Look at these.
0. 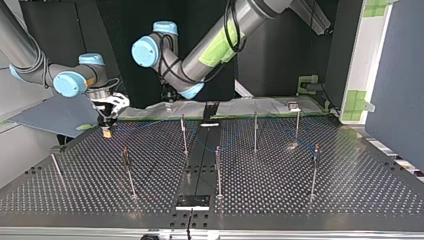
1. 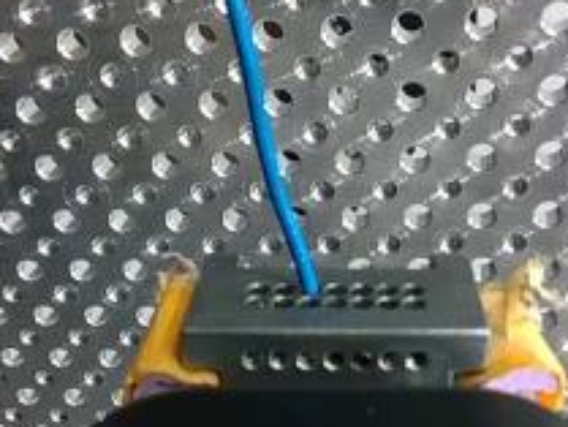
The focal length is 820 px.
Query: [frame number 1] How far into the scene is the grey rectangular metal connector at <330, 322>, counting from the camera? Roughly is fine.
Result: 12 cm
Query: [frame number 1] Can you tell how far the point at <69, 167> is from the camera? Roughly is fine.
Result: 28 cm
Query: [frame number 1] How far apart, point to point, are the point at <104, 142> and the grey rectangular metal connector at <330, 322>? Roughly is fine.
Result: 17 cm
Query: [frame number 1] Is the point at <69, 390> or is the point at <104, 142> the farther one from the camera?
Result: the point at <69, 390>
